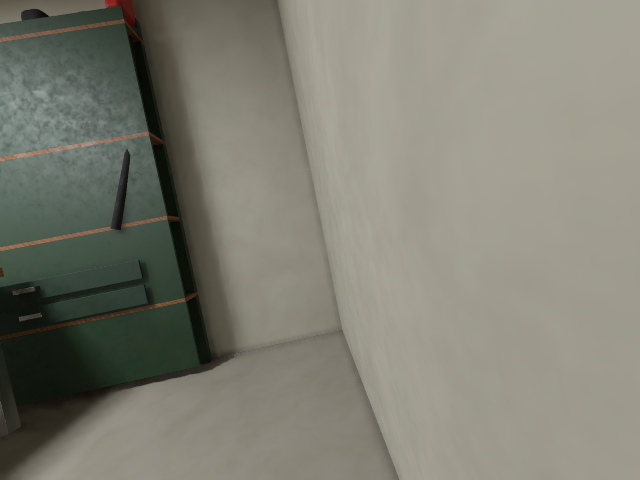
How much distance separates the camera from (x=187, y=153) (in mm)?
1716

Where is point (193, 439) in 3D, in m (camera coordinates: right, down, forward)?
(-0.499, 0.786, 1.018)

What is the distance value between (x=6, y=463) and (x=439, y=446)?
70.90 inches

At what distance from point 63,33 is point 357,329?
88.85 inches

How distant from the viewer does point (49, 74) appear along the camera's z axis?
1.47 metres

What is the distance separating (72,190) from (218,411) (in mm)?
1475

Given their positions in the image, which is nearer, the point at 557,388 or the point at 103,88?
the point at 557,388

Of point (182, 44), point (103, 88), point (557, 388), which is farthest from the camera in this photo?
point (182, 44)

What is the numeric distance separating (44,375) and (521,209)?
7.676 feet

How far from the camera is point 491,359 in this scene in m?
0.20

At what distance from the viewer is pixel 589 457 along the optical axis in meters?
0.13

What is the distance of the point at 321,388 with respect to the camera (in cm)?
118.3

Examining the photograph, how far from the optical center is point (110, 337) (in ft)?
5.00

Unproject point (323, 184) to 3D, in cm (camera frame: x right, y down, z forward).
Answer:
(1.5, -24.3, 113.3)

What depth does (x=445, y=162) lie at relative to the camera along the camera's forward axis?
203mm

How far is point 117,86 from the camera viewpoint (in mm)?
1492

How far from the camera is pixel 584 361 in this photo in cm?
12.4

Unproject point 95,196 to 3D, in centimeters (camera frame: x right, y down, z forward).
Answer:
(-130.4, -25.3, 150.0)

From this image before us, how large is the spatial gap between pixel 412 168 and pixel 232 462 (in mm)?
1096

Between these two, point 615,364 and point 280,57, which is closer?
point 615,364

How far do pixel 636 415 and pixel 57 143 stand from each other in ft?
7.31

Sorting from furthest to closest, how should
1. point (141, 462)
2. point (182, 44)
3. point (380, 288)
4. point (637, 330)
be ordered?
point (182, 44) > point (141, 462) > point (380, 288) > point (637, 330)

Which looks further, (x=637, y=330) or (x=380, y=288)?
(x=380, y=288)
